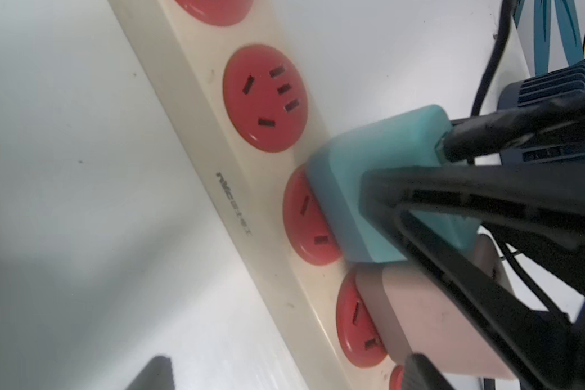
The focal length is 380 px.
pixel of the pink adapter: (432, 321)
fingertip distance (the teal plug) (cm): 6.9
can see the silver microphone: No
